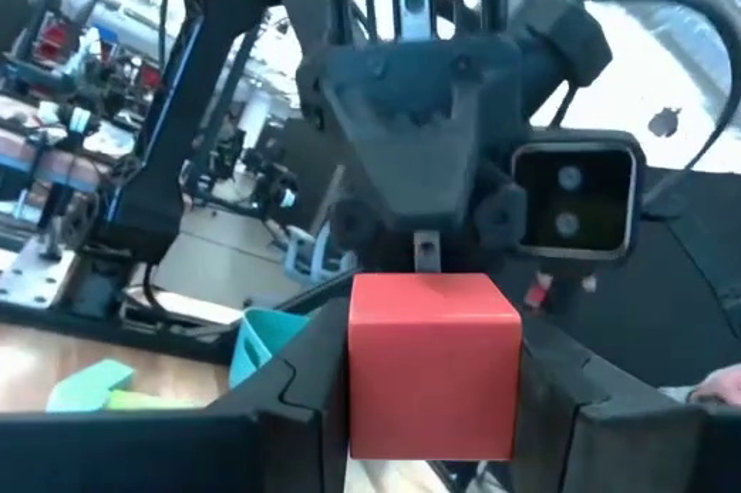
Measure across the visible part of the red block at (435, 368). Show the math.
True size ≈ 3.7 cm
Edge pixels: (435, 273), (435, 459)
Apparent size = 459 − 273 = 186 px
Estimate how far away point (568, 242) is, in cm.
17.9
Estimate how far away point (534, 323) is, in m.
0.091
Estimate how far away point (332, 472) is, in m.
0.075
